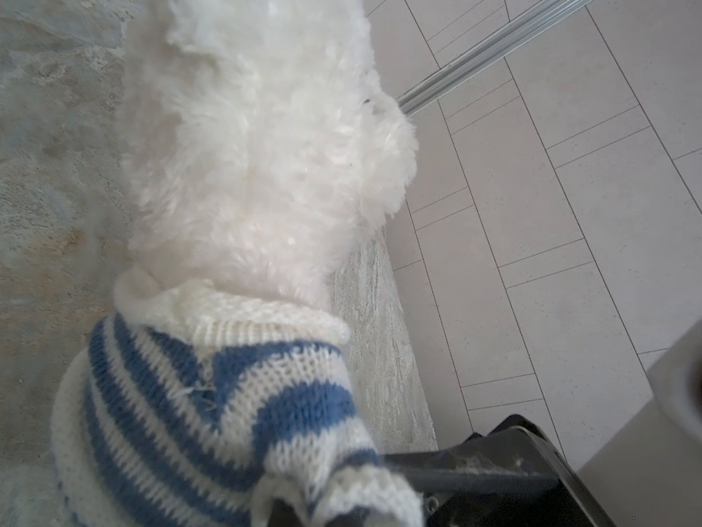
Prompt: Could you estimate how far the spot at <297, 41> is from the camera in inches?
Response: 3.6

Prompt: What's the distance from my viewpoint to the spot at <355, 162> in inches?
Response: 4.4

Prompt: distance camera the spot at <584, 347>
I need it in inches.
Response: 23.3

Prompt: Tell me if the spot at <560, 93> is beyond 45 inches from the camera.
Response: no

Prompt: Could you check which is nearer to the camera, the spot at <421, 337> or the spot at <358, 343>?
Response: spot at <358, 343>

Prompt: i need the depth for the spot at <465, 7>
I need it in inches.
Response: 25.4

